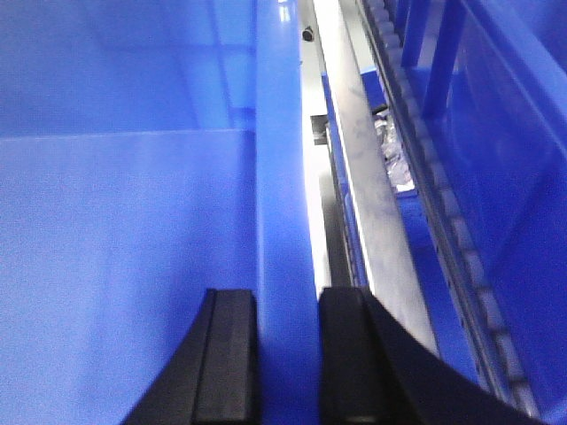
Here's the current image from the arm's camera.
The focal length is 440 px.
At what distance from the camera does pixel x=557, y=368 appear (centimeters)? 23.9
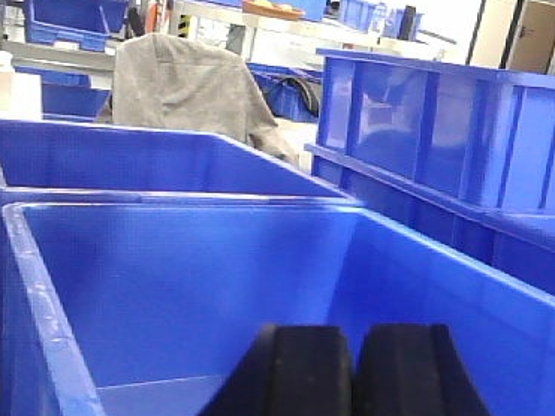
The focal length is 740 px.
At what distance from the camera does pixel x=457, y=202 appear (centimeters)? 84.3
